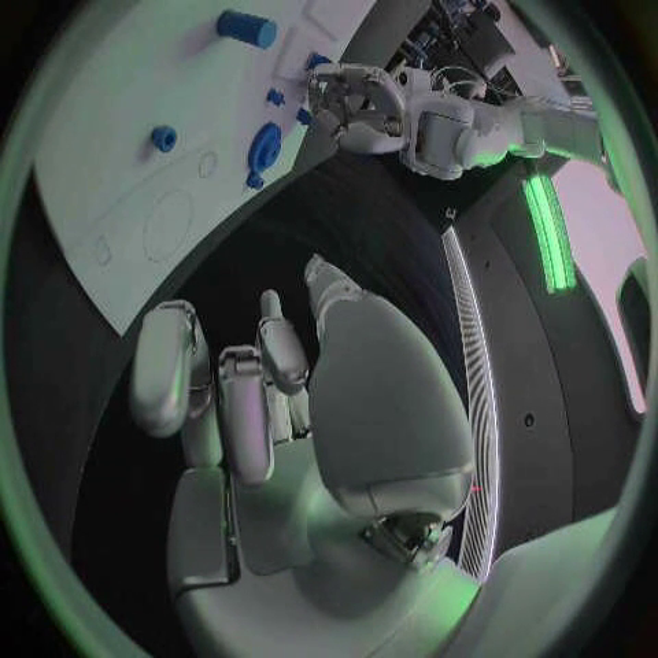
The point at (177,262) lies at roughly 0.2 meters from the camera.
The point at (247,156) sits 0.2 meters from the camera.
For the point at (414,199) versus the point at (455,288), closer to the camera is the point at (455,288).
The point at (247,156) and the point at (446,218) are 3.2 meters apart.
The point at (446,218) appears at a camera distance of 2.4 meters.
